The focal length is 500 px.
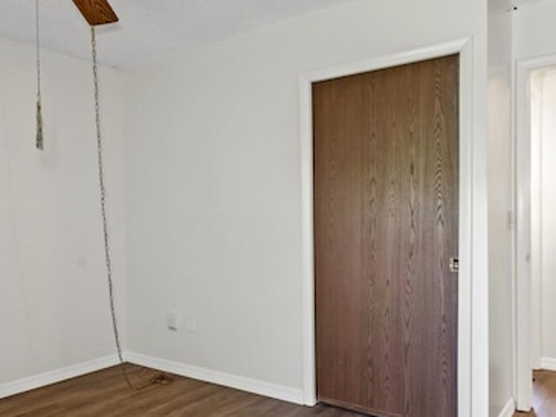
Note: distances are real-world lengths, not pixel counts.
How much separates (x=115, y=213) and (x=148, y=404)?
166cm

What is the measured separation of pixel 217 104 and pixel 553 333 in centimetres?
311

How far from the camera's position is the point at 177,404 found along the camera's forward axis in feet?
10.6

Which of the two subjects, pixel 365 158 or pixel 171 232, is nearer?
pixel 365 158

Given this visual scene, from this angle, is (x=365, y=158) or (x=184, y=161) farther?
(x=184, y=161)

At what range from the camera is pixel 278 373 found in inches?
132

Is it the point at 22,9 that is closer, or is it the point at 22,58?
the point at 22,9

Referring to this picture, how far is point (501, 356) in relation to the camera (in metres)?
2.90

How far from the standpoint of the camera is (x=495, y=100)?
276 centimetres

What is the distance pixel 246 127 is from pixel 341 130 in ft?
2.41

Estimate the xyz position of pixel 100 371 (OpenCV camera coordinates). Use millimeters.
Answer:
(-1421, 1305, 3930)

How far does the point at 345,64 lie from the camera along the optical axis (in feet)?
9.90

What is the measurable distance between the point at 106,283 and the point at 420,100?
9.30 ft

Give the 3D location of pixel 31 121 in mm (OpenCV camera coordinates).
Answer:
(-1786, -628, 3587)

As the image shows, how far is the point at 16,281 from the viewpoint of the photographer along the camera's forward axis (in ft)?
11.5

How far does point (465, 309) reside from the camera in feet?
8.69

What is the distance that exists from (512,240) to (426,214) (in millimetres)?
690

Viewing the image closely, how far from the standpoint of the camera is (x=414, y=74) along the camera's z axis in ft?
9.29

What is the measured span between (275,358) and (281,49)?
6.75 ft

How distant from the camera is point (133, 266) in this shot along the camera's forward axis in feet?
13.8

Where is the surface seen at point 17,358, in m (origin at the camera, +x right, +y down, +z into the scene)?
(-1.84, 1.06, 3.47)
